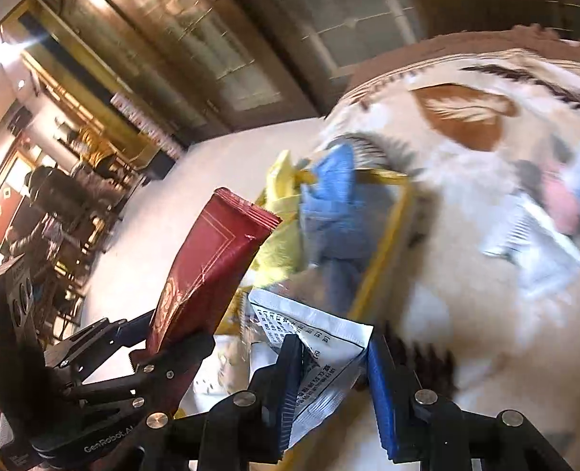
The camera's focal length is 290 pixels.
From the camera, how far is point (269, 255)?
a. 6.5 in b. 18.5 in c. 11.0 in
c
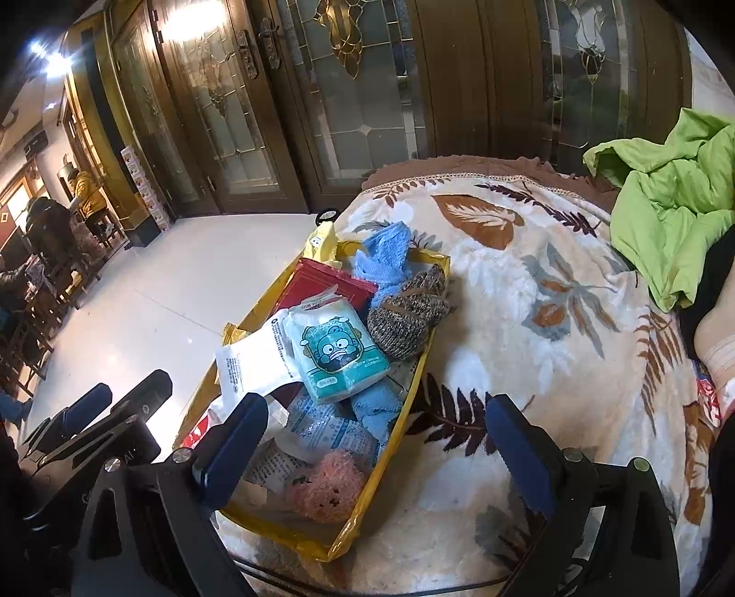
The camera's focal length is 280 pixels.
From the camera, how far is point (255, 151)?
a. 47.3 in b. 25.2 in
a
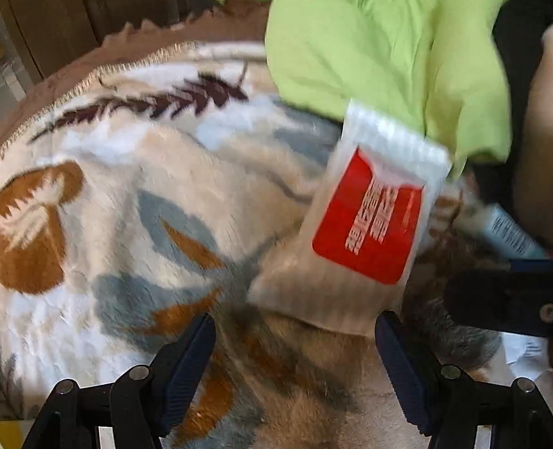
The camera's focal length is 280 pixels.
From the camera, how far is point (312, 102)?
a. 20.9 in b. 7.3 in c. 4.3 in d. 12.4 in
b
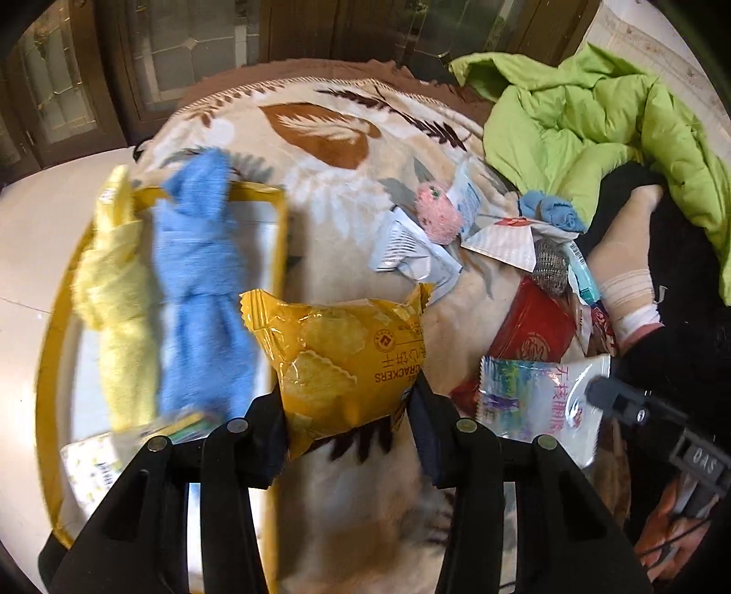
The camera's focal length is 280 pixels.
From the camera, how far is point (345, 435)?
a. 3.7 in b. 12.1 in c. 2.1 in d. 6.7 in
d
